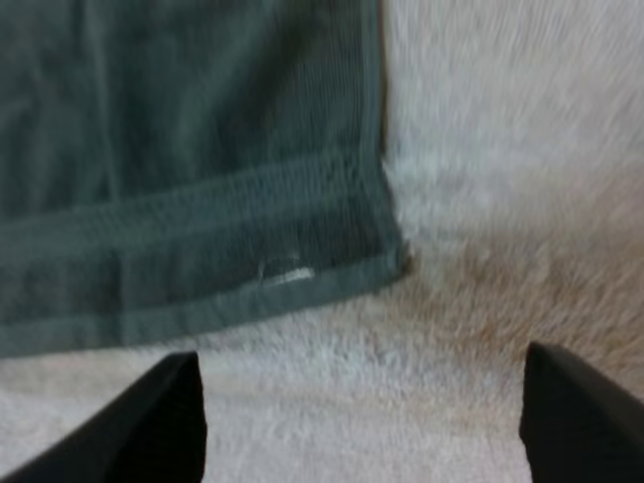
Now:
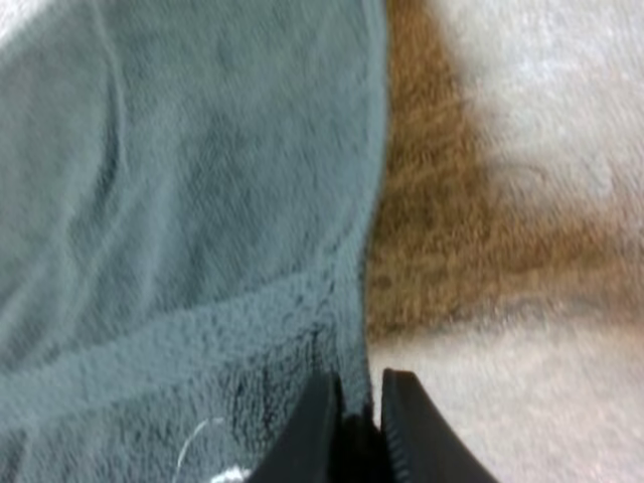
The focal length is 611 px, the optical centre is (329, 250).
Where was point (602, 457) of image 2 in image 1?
out of view
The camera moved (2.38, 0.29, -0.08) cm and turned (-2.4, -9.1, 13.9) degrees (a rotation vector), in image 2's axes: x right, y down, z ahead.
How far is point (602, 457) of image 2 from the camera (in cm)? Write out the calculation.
Same point in image 1: out of view, so can't triangulate
Depth ≈ 23.5 cm
